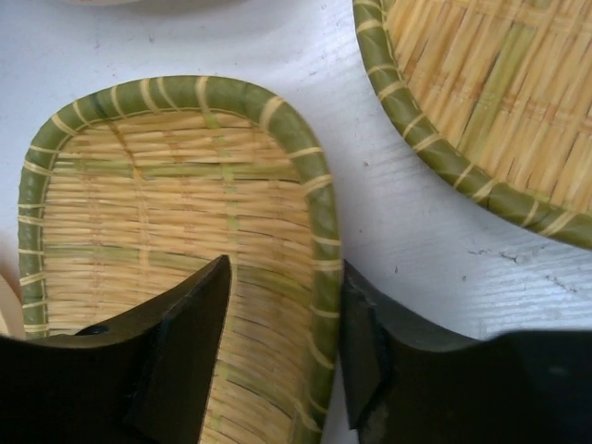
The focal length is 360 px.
Please report the distance between the lens and the surface at x=305, y=104. Use centimetres.
=> approximately 15 cm
What distance separates the squarish yellow woven dish located at x=139, y=203 from the camera, in centimetres?
=> approximately 17 cm
